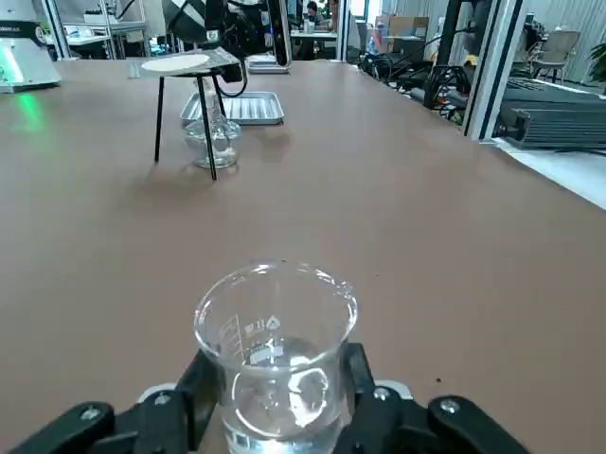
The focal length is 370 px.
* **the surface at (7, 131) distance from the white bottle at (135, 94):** No white bottle in this image
* **pixel of the alcohol lamp:** (226, 142)
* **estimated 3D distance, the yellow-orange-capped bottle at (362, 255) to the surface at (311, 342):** Not in the image
